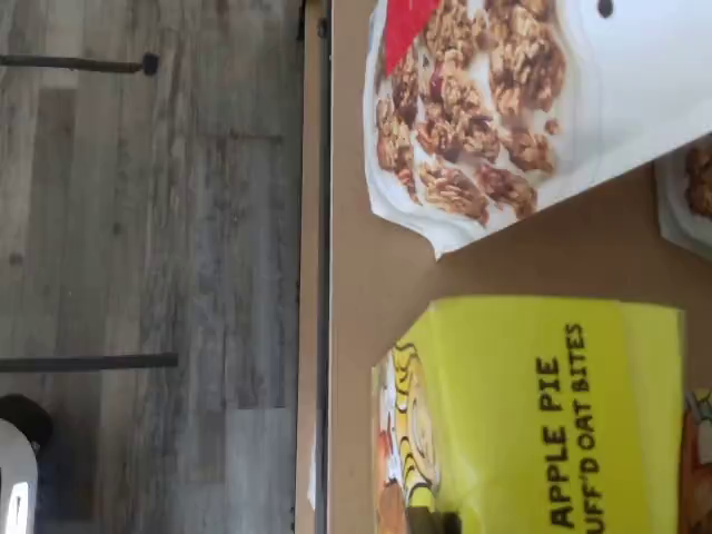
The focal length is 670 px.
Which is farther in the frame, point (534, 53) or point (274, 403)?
point (274, 403)

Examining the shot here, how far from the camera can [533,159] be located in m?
0.190

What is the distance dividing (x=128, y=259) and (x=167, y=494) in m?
0.342

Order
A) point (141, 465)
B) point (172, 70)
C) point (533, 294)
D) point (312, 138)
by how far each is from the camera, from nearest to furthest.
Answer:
1. point (533, 294)
2. point (141, 465)
3. point (312, 138)
4. point (172, 70)

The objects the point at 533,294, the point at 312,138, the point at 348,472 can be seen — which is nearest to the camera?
the point at 348,472

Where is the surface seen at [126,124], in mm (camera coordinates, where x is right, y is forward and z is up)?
(-372, 1049, 241)

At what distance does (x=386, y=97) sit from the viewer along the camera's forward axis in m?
0.254

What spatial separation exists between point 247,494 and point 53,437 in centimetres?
27.8

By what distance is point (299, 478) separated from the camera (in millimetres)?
894

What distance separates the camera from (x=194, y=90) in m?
1.074

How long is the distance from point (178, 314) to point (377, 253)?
2.497ft

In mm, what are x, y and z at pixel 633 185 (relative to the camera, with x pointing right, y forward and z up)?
(122, 307, 43)

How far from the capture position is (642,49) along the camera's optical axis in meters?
0.142

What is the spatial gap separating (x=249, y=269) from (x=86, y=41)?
1.489 feet

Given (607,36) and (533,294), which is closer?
(607,36)

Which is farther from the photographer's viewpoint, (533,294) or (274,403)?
(274,403)

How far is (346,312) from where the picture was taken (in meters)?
0.279

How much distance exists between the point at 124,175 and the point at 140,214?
68 mm

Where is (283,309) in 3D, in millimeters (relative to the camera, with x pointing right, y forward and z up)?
(-125, 1012, -46)

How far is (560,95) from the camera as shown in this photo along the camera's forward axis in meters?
0.170

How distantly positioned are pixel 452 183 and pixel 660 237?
0.414ft

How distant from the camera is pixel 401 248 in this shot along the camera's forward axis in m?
0.288

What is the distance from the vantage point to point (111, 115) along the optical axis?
1050 mm
